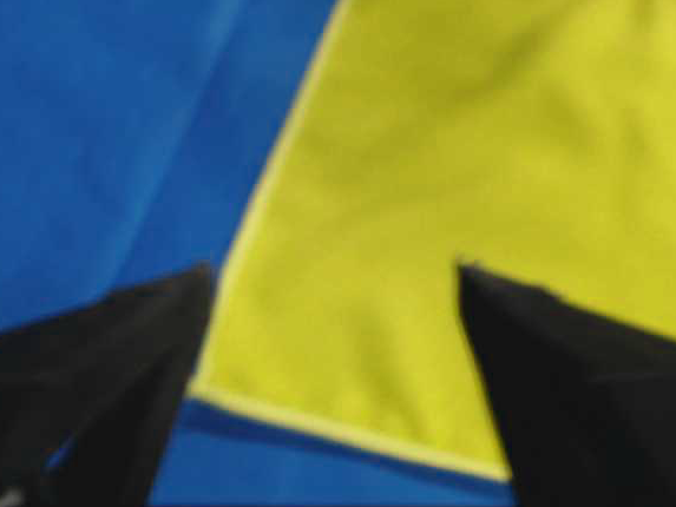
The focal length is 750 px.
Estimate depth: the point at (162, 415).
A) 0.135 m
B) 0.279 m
A
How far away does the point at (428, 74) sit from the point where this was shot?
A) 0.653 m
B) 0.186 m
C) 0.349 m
C
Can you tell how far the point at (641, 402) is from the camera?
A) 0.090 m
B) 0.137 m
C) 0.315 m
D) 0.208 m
A
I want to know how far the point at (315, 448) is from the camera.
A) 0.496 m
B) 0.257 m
B
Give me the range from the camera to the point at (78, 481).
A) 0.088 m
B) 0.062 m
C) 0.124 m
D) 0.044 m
C
